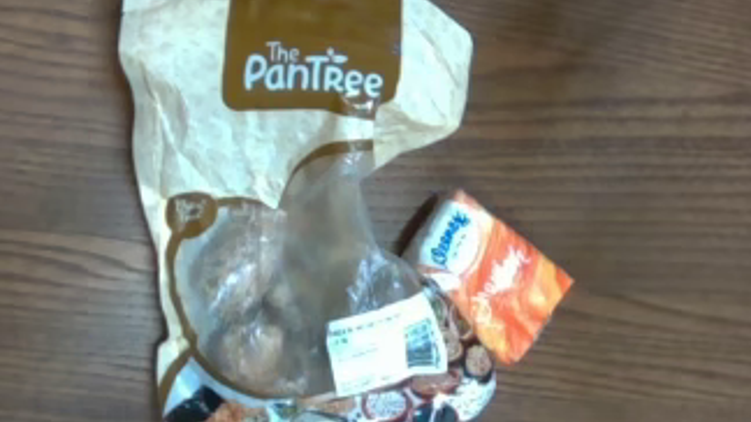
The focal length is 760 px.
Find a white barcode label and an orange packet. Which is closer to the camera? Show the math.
White barcode label: at (385, 344), depth ≈ 30.8 cm
Orange packet: at (474, 256), depth ≈ 34.6 cm
Comparison: 30.8 < 34.6
Closer: white barcode label
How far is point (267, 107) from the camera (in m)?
0.29
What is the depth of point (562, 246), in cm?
39.1
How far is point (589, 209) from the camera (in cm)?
39.6
